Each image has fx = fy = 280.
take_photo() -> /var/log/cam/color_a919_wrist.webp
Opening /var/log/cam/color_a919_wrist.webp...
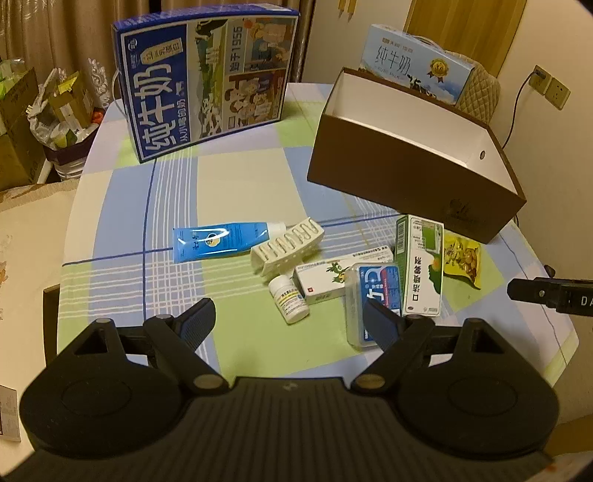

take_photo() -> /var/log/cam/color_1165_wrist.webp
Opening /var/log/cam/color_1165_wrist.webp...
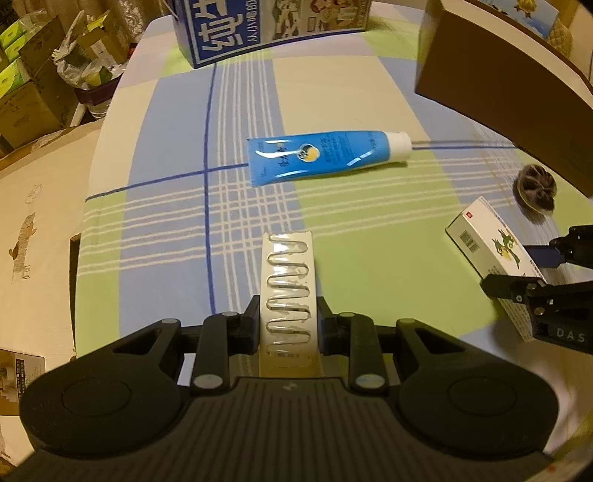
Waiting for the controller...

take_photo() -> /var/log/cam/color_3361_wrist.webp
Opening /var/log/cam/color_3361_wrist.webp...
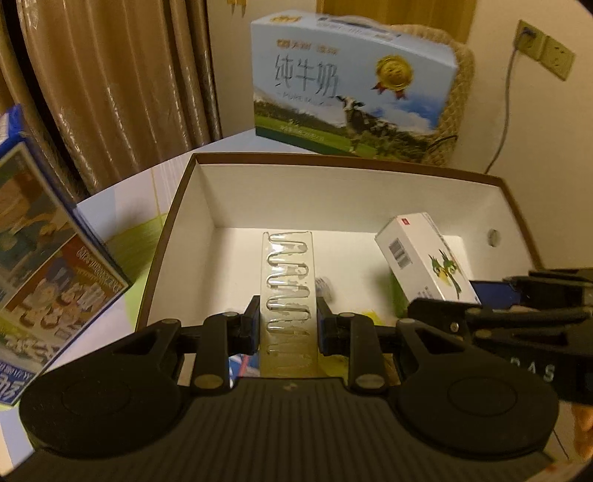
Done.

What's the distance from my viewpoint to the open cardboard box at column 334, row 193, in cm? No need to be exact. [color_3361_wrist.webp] It's roughly 29 cm from the lens.
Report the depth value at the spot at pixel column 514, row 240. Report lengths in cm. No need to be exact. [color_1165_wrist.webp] The spot at pixel column 514, row 240 sits about 17 cm away.
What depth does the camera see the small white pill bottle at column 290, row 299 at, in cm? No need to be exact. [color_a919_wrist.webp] I'd say 28 cm.
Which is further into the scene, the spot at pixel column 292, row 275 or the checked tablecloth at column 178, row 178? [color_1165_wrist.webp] The checked tablecloth at column 178, row 178 is more distant.
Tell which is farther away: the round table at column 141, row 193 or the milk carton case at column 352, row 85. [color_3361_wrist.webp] The more distant is the round table.
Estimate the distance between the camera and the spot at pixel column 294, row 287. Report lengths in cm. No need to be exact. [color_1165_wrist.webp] It's about 14 cm away.
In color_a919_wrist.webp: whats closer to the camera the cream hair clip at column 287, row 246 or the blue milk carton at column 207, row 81 Looks like the cream hair clip.
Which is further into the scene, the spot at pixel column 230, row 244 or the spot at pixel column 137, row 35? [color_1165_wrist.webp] The spot at pixel column 137, row 35 is more distant.
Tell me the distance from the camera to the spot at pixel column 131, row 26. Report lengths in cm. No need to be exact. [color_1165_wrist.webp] 97 cm, roughly.
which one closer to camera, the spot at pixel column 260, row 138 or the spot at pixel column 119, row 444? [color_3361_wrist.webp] The spot at pixel column 119, row 444 is the nearer one.
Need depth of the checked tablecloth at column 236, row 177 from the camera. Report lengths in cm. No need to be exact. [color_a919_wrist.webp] Estimated at 41 cm.
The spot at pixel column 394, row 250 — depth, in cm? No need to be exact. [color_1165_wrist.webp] Approximately 20 cm.
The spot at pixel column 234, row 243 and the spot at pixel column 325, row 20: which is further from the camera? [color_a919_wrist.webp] I'd go with the spot at pixel column 325, row 20.
